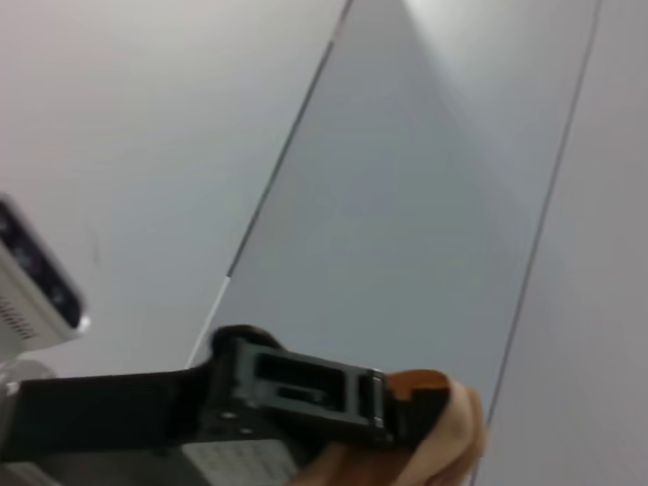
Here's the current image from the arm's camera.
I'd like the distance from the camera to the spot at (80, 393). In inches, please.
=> 8.4 in
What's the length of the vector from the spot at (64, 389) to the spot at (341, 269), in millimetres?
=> 564 mm
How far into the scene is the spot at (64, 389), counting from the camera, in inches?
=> 8.5 in
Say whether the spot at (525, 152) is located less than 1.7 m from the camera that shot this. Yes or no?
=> yes
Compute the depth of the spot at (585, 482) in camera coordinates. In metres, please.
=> 0.492 m
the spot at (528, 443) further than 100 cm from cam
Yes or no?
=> no
